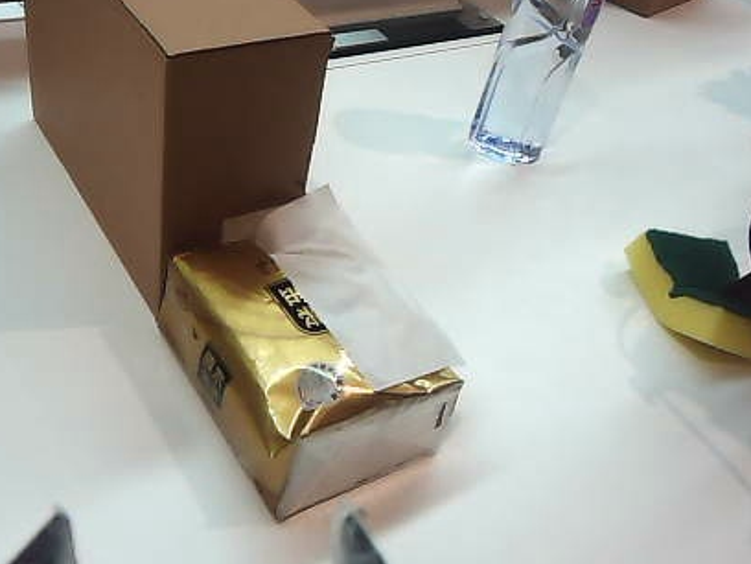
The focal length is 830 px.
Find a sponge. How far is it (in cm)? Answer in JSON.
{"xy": [681, 273], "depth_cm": 54.1}
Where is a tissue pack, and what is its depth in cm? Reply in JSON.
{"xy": [304, 421], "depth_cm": 36.9}
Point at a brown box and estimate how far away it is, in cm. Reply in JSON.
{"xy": [179, 67], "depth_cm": 38.2}
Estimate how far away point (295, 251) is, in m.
0.449
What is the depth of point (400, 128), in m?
0.702
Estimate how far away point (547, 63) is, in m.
0.630
